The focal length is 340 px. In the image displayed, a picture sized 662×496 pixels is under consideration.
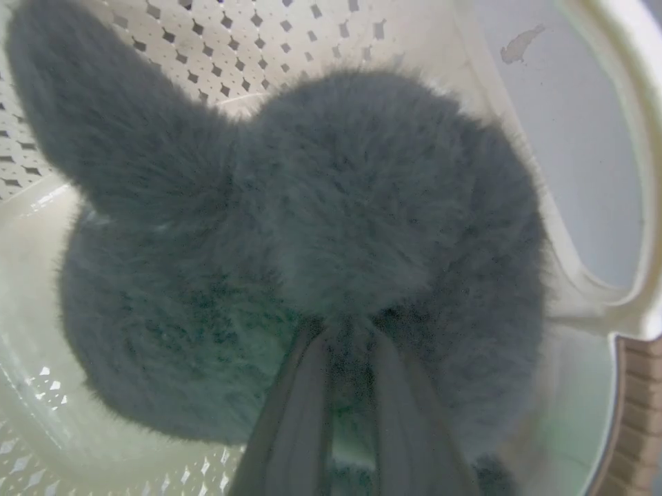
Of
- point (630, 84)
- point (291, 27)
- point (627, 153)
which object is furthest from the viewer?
point (627, 153)

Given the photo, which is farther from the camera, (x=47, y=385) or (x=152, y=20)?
(x=47, y=385)

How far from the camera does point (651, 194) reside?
0.073 m

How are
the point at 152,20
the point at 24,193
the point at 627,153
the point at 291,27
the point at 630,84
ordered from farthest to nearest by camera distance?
1. the point at 627,153
2. the point at 24,193
3. the point at 291,27
4. the point at 152,20
5. the point at 630,84

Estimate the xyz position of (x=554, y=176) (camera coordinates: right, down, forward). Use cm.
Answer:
(16.4, -5.3, 23.5)

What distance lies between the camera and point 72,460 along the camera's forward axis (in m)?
0.196

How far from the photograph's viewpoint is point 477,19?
0.714ft

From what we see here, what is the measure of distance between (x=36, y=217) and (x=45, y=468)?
143 millimetres

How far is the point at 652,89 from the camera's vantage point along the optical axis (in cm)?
6.4

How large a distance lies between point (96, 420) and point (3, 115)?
0.577ft

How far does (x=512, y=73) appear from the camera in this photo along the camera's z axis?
224 mm

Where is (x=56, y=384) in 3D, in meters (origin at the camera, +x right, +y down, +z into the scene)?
(-0.166, 0.083, 0.208)

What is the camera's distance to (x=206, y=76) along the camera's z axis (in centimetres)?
18.6

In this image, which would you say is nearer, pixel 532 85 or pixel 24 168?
pixel 24 168

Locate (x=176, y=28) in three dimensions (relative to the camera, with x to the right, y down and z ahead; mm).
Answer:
(-71, -100, 151)

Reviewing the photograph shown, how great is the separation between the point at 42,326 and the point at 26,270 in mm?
36

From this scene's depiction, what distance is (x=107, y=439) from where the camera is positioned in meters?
0.206

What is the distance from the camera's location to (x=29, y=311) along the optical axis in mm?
209

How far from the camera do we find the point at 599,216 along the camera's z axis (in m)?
0.241

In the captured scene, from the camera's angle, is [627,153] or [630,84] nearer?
[630,84]

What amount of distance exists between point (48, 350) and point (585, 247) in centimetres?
37.4

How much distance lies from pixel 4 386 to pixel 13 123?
0.146 metres

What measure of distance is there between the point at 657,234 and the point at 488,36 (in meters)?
0.206
